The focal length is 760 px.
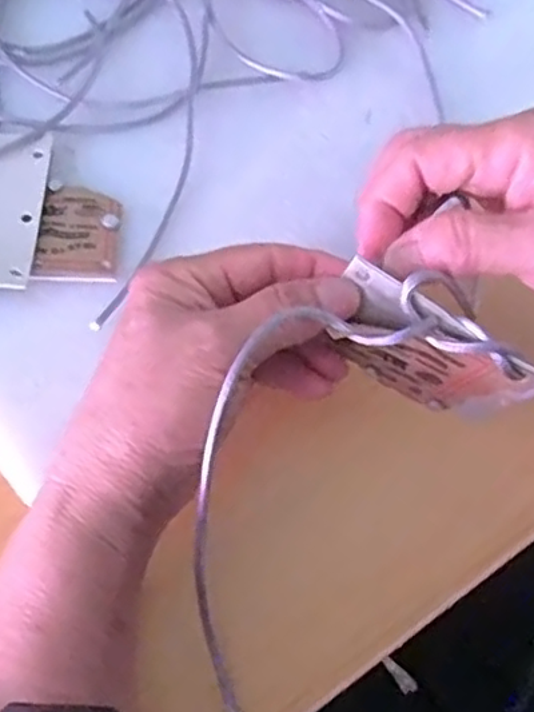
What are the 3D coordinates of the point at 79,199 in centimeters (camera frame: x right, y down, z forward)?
(-8.9, -7.3, 35.7)

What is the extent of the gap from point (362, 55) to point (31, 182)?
0.612 feet

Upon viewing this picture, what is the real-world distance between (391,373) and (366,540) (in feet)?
0.25

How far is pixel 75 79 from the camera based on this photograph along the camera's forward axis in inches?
15.25

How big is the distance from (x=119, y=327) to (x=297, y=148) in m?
0.17

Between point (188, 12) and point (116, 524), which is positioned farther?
point (188, 12)

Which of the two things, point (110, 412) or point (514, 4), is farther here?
point (514, 4)

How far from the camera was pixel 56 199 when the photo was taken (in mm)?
356

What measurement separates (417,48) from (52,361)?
25.3 centimetres

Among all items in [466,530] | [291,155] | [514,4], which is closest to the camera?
[466,530]

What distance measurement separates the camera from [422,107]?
398mm

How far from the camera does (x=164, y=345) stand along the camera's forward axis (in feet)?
0.82

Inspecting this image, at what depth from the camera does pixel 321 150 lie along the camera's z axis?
383 mm

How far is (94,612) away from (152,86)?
0.27 meters

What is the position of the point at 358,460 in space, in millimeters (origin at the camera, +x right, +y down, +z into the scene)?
(40, 46, 336)

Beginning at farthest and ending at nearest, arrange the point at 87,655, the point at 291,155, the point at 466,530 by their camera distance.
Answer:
1. the point at 291,155
2. the point at 466,530
3. the point at 87,655

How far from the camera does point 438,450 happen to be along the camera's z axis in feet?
1.10

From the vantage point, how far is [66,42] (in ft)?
1.31

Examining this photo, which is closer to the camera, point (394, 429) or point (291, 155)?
point (394, 429)

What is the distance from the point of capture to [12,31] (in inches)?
15.61

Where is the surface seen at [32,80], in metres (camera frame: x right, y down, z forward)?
(-0.119, -0.139, 0.384)

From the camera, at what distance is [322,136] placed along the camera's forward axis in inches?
15.21

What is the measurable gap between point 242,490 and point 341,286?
4.17 inches
